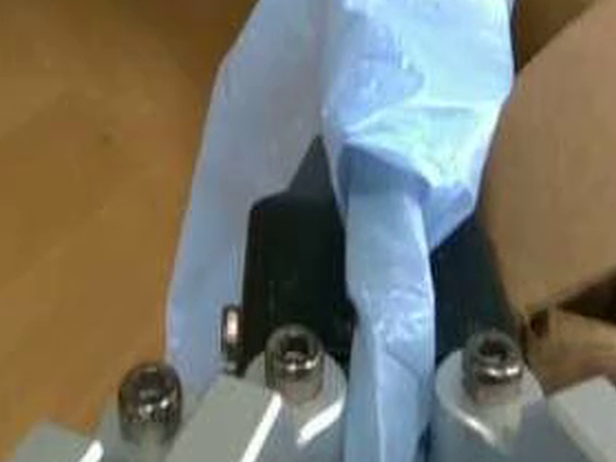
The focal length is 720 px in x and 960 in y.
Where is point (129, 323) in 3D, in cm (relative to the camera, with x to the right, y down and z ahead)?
(-21.8, 8.4, 87.3)

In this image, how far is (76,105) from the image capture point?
0.941 metres

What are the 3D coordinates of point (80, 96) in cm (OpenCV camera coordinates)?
(-30.5, -13.5, 94.6)

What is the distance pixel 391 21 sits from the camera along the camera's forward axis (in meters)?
0.097

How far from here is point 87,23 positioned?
988 mm

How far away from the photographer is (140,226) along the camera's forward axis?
917 millimetres

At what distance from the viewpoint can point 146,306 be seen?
0.886m

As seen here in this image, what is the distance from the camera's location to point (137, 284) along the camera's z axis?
2.927ft

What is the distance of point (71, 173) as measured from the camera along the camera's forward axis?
35.77 inches

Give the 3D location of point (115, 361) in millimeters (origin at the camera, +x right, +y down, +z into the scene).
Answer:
(-228, 115, 850)

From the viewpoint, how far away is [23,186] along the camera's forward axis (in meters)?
0.879

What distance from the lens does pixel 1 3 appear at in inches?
37.41
